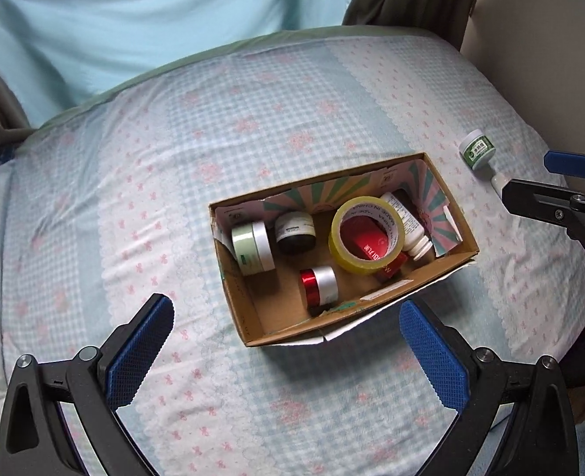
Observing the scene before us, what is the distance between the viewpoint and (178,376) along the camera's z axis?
0.326 meters

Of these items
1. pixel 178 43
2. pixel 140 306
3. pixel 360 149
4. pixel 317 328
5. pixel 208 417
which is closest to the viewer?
pixel 317 328

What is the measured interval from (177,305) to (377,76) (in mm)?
631

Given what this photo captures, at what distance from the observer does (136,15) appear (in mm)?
498

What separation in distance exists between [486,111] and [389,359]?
643mm

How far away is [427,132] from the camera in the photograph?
1.572ft

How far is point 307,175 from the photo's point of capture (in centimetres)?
43.8

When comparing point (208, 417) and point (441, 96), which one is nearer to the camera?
point (208, 417)

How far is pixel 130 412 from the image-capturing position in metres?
0.295

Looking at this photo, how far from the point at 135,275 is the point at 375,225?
0.374 meters

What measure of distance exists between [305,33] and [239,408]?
86.3 cm

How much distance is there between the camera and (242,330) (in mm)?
263

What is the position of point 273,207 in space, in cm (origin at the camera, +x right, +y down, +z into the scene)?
(-2.5, -4.0, 35.1)

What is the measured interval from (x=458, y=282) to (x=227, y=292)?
0.355 m

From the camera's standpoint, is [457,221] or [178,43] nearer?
[457,221]

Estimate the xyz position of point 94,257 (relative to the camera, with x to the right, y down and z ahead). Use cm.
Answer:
(-34.8, 4.0, 38.2)

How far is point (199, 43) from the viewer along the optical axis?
27.24 inches

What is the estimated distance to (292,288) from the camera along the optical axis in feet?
1.229

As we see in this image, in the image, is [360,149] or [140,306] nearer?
[140,306]

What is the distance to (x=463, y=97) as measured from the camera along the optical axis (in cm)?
52.5

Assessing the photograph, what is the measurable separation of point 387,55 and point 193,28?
60.8cm

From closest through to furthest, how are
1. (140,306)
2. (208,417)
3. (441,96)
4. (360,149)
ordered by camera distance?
(208,417)
(140,306)
(360,149)
(441,96)

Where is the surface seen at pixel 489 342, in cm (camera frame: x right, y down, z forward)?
(32.5, 17.9, 33.5)
